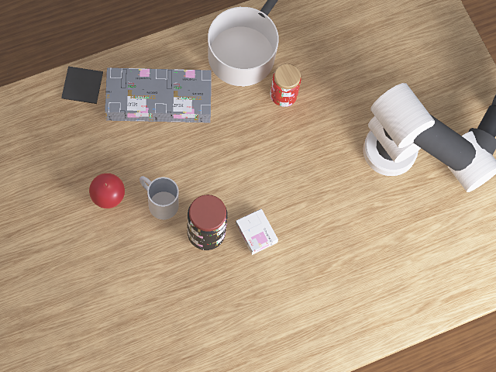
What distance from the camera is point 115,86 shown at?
8.883 ft

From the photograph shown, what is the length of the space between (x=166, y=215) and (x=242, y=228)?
178 mm

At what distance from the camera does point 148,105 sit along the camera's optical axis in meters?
2.696

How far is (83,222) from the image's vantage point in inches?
103.94

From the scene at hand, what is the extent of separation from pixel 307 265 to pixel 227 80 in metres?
0.497

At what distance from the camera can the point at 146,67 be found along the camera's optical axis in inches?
109.71

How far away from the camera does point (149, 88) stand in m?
2.711

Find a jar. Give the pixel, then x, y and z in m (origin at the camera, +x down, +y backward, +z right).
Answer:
(207, 222), at (0.081, -2.498, -0.089)

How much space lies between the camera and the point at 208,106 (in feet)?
8.868

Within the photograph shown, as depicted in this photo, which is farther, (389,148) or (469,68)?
(469,68)

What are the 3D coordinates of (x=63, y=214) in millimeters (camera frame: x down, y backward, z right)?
(66, -2645, -430)

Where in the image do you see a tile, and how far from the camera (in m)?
[82, 84], 2.755 m

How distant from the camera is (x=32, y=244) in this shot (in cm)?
261.5

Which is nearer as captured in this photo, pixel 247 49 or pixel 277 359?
pixel 277 359

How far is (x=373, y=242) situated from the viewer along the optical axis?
2.662 metres

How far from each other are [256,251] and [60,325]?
475 millimetres

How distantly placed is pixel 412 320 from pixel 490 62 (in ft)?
2.300

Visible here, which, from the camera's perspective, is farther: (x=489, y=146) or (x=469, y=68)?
(x=469, y=68)

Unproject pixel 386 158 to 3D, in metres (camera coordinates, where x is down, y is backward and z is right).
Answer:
(-0.065, -2.695, 0.328)
